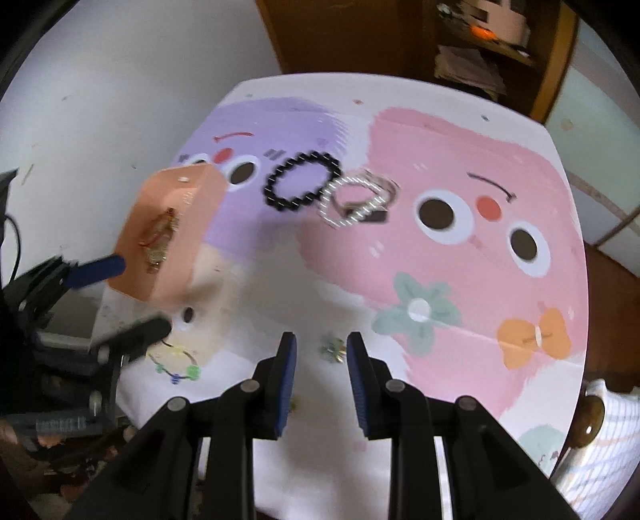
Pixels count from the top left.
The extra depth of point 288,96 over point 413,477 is 11.9 inches.
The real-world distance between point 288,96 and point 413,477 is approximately 18.9 inches.
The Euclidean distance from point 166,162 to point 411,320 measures 38.2 inches.
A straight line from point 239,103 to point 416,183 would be 14.7 inches long.
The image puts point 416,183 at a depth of 9.5 inches.
